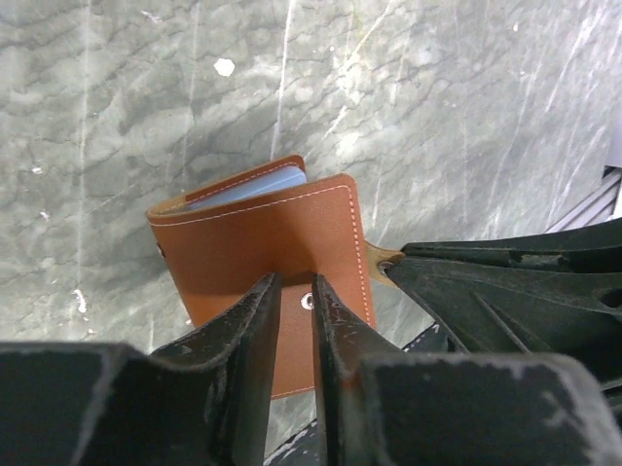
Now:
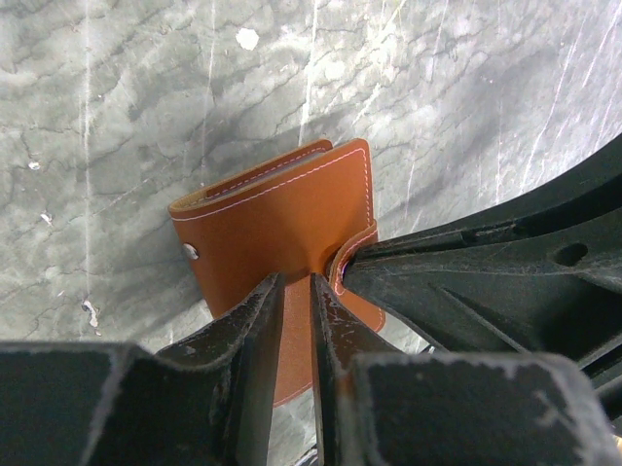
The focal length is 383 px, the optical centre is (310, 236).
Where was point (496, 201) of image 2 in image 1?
[465, 216]
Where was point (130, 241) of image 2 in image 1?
[117, 238]
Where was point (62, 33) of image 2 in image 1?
[65, 62]
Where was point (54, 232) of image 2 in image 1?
[51, 227]
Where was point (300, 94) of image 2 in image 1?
[272, 114]
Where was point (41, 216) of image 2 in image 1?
[40, 213]
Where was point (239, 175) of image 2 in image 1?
[215, 183]
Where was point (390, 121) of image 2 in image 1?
[357, 138]
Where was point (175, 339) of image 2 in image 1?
[156, 329]
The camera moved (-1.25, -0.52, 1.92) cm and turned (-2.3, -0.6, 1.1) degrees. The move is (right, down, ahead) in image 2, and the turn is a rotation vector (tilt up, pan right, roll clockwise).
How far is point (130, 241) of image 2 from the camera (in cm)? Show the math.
In image 1: (117, 238)
Lens distortion: small
Without the rotation = (117, 238) rotated by (2.3, 0.6, -1.1) degrees = (122, 226)
Disparity in y = 226 − 241 = -15 px
Pixels from centre = 226 − 236 = -10 px
Depth = (focal length × move down − pixels from centre × move ahead) ÷ disparity = (383 × (-0.52) − (-10) × 1.92) ÷ (-15) = (-199.16 − (-19.2)) ÷ (-15) = -179.96 ÷ (-15) = 12.0 cm
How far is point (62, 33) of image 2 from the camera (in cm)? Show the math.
In image 1: (65, 62)
Lens distortion: small
Without the rotation = (65, 62) rotated by (2.3, 0.6, -1.1) degrees = (63, 49)
Disparity in y = 49 − 33 = 16 px
Pixels from centre = 49 − 236 = -187 px
Depth = (focal length × move down − pixels from centre × move ahead) ÷ disparity = (383 × (-0.52) − (-187) × 1.92) ÷ 16 = (-199.16 − (-359.04)) ÷ 16 = 159.88 ÷ 16 = 10.0 cm
